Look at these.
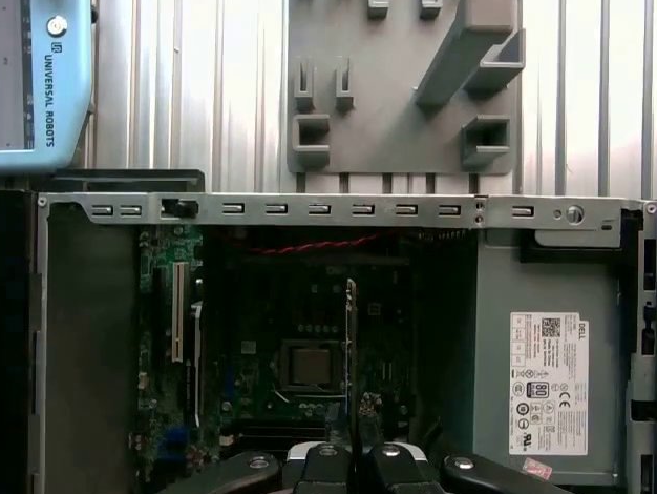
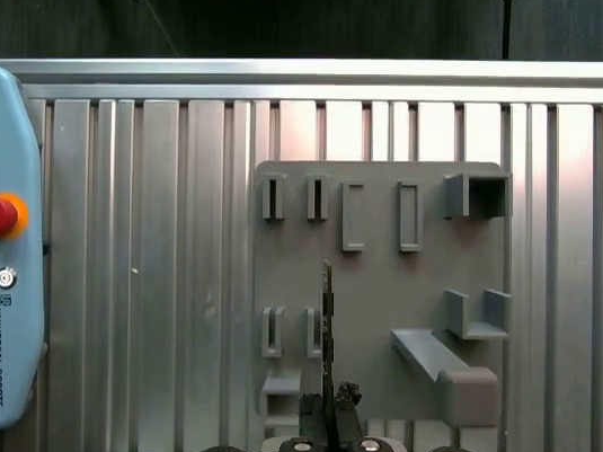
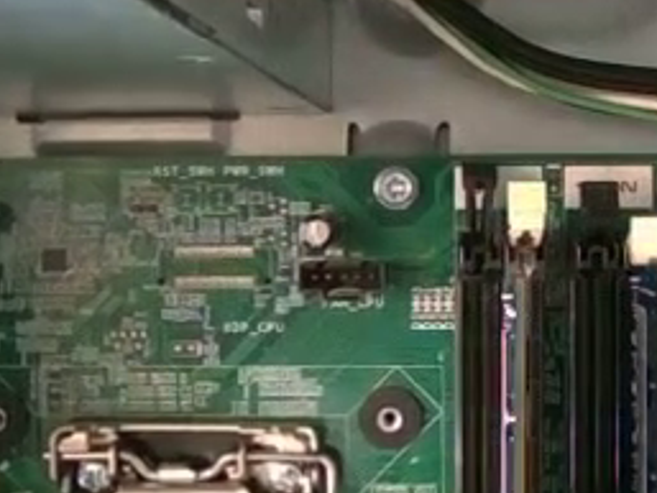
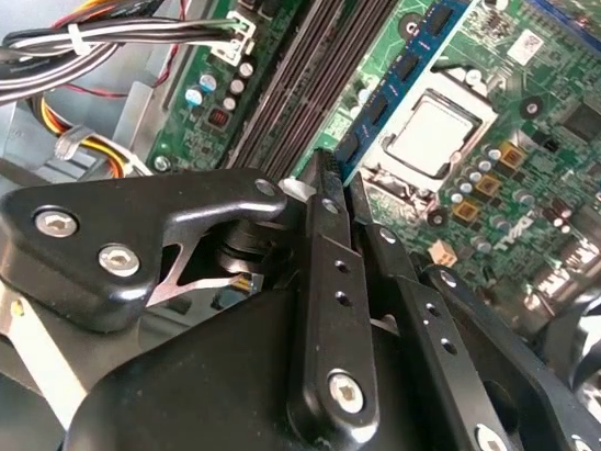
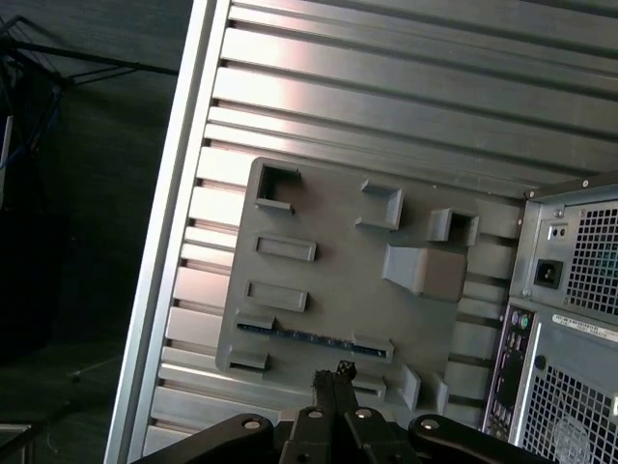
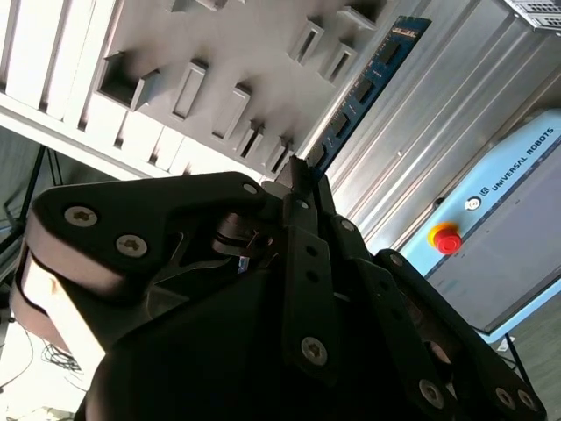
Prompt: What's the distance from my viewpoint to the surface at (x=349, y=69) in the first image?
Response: 35.7 cm

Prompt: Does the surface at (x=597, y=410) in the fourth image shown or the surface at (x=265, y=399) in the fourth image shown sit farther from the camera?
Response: the surface at (x=597, y=410) in the fourth image shown

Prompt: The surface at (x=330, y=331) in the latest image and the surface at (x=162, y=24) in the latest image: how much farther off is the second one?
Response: 23.7 cm

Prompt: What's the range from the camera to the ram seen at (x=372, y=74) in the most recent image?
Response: 14.4 cm

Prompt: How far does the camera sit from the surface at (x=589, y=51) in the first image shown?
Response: 38.4 cm

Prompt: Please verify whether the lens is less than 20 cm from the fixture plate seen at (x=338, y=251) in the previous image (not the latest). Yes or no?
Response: no

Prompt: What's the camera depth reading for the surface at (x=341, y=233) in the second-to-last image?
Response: 36.1 cm

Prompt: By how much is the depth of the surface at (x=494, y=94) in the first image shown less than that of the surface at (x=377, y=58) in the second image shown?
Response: 82.0 cm

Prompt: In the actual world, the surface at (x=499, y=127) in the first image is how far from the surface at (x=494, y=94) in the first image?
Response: 5.0 cm

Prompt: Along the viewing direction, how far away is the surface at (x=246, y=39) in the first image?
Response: 38.4 cm

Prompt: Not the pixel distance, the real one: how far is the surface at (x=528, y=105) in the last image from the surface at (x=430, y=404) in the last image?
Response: 40.6 cm

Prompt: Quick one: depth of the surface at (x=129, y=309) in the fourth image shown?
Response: 7.2 cm

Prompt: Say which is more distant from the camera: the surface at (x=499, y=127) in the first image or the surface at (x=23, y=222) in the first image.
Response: the surface at (x=499, y=127) in the first image

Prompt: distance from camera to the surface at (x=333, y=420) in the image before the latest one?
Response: 11.1 cm

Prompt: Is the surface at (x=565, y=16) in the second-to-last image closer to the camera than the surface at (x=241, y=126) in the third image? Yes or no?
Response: no

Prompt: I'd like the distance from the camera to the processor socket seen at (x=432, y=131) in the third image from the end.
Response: 21.2 cm

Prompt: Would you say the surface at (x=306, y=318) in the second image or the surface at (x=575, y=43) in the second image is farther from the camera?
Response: the surface at (x=575, y=43) in the second image

